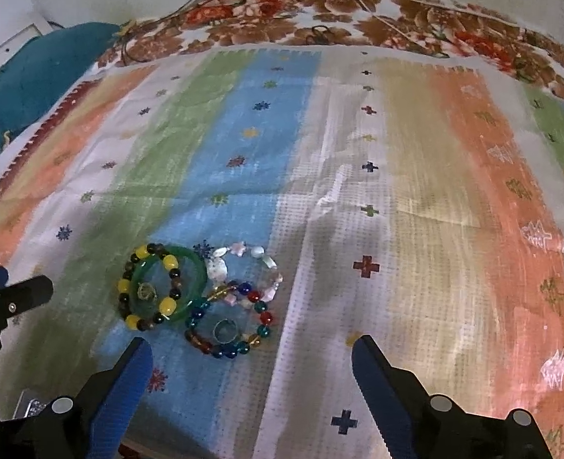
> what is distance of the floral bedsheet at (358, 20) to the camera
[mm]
562 millimeters.
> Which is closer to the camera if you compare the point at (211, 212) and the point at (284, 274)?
The point at (284, 274).
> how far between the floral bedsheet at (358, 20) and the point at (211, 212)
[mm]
582 millimeters.
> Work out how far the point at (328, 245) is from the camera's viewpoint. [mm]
246 millimeters.
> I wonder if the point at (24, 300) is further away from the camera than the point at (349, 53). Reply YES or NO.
NO.
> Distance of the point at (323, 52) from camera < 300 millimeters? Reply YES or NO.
NO.
